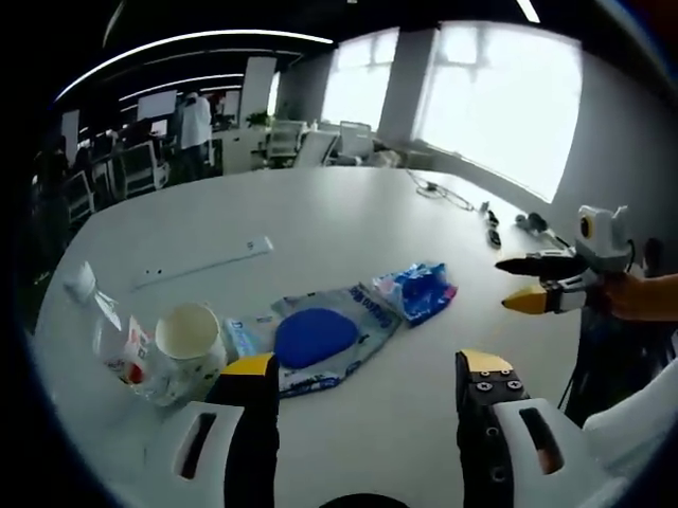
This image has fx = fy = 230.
Find the depth of the blue pouch at (316, 339).
~25.9 centimetres
How big is the depth gap between the bench at (350, 228) and the cup at (191, 341)?
~36.2 centimetres
Find the distance between the blue packet at (418, 290) and the camera.
~36.2 centimetres
How far is the spot at pixel (222, 145) from me, looking through this camera?
~214.1 centimetres
Which of these is closer to the viewer: the spot at pixel (263, 141) or the spot at pixel (295, 273)?
the spot at pixel (295, 273)
Determine the distance from the blue pouch at (316, 339) to the blue packet at (418, 290).
~18.8 centimetres
Give me the depth of the spot at pixel (389, 163).
~192.2 centimetres
Which is the more distant of the spot at pixel (199, 101) and the spot at pixel (210, 243)?
the spot at pixel (199, 101)
